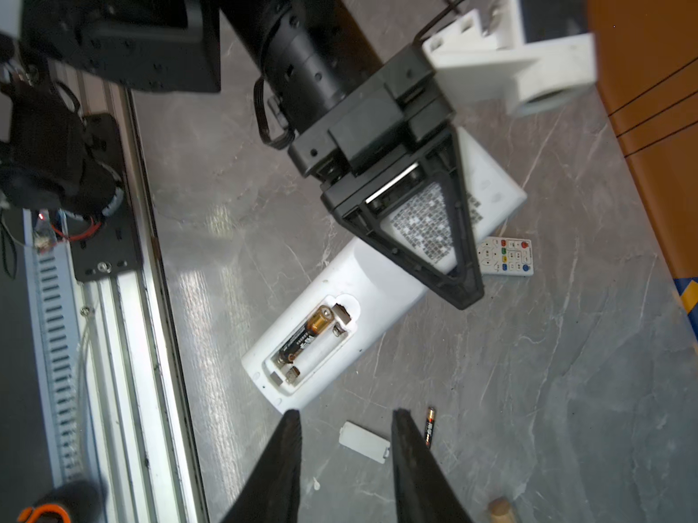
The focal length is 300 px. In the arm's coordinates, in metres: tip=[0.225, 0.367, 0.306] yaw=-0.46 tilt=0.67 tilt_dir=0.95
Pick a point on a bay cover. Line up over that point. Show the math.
Bay cover: at (365, 441)
Where the gripper would land: (332, 377)
Gap right in the picture ≈ 0.056 m
Gap up in the picture ≈ -0.108 m
Picture right, in the arm's axes = (cos(yaw), sin(yaw)) = (cos(-0.46), sin(-0.46)) = (0.896, -0.444)
Picture up, in the arm's axes = (-sin(yaw), cos(yaw)) = (0.444, 0.896)
Move = gap right × picture right + gap up × picture up = 0.056 × (0.896, -0.444) + (-0.108) × (0.444, 0.896) = (0.002, -0.122) m
Target = tip + move = (0.225, 0.367) + (0.002, -0.122) = (0.227, 0.245) m
Length of the move = √(0.002² + (-0.122)²) = 0.122 m
Lined up before the move (within 0.02 m)? 0.122 ≥ 0.02, so no
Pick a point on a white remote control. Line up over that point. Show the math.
White remote control: at (365, 282)
Where the gripper would land: (332, 377)
Gap right in the picture ≈ 0.016 m
Gap up in the picture ≈ 0.049 m
Picture right, in the arm's axes = (cos(yaw), sin(yaw)) = (cos(-0.46), sin(-0.46)) = (0.896, -0.444)
Picture up, in the arm's axes = (-sin(yaw), cos(yaw)) = (0.444, 0.896)
Move = gap right × picture right + gap up × picture up = 0.016 × (0.896, -0.444) + 0.049 × (0.444, 0.896) = (0.036, 0.037) m
Target = tip + move = (0.225, 0.367) + (0.036, 0.037) = (0.261, 0.404) m
Length of the move = √(0.036² + 0.037²) = 0.052 m
Lined up before the move (within 0.02 m)? 0.052 ≥ 0.02, so no
